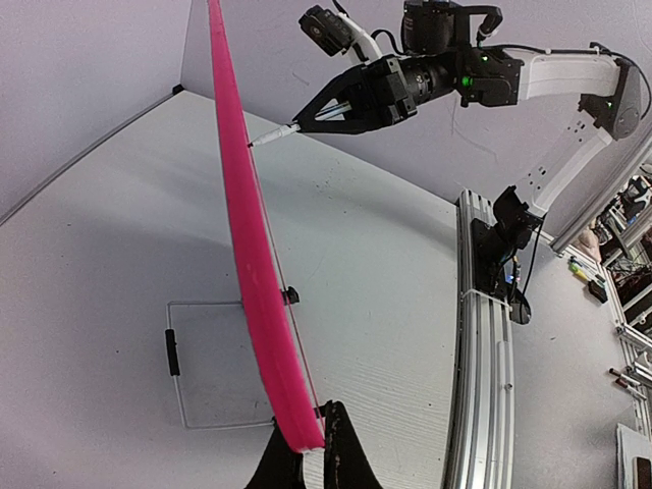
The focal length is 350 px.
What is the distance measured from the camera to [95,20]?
41.4cm

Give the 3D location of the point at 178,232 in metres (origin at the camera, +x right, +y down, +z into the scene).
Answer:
(-0.200, -0.008, 0.475)

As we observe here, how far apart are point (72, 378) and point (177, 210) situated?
11.43 inches

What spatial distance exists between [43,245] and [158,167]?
239mm

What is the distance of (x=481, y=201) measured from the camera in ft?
2.457

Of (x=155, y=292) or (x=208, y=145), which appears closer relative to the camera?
(x=155, y=292)

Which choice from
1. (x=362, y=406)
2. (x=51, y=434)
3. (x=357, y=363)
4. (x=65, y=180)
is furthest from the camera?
(x=65, y=180)

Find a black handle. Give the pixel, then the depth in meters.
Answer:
(172, 352), 0.359 meters

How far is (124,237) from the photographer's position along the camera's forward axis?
439 millimetres

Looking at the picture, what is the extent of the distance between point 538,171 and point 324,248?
38.5 cm

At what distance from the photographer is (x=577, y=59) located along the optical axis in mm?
313

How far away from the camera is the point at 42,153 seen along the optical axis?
442 mm

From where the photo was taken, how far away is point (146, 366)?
0.339 meters

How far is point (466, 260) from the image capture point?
615mm

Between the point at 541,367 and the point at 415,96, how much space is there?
19.54 inches

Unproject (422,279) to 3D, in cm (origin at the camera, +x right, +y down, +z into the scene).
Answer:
(17.5, 6.9, 55.9)

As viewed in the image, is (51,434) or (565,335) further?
(565,335)

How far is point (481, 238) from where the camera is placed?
2.107ft
